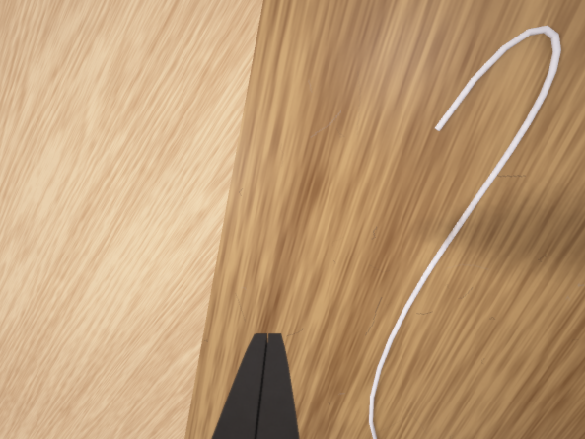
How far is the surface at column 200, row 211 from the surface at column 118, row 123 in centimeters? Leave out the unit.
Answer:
7.3
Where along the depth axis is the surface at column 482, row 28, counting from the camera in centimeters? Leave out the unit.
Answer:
14.3
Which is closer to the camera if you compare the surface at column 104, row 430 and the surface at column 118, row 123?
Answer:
surface at column 118, row 123
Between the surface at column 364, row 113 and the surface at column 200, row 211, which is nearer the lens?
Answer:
surface at column 364, row 113
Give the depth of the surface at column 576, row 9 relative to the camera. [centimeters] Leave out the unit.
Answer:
13.6
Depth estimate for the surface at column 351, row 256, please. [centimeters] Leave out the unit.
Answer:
19.4
